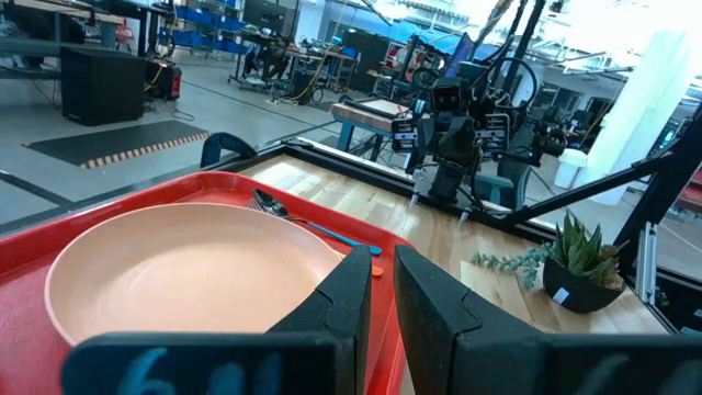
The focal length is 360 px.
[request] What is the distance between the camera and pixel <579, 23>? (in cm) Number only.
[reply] 408.4
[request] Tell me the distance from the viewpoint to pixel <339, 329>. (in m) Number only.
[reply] 0.059
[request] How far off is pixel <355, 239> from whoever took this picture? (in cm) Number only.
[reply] 52.2
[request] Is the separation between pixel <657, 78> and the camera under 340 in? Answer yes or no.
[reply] Yes.
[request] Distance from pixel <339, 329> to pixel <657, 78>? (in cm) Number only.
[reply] 518.3
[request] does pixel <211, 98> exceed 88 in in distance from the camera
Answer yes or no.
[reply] Yes.
